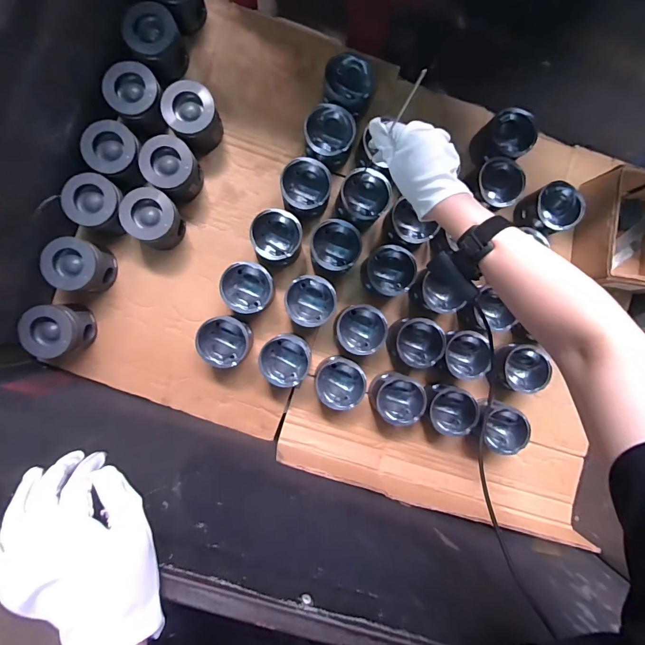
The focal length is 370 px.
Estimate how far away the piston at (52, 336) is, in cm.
63.6
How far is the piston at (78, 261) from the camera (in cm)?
62.9
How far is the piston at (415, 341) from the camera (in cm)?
67.3
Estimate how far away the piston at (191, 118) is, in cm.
63.9
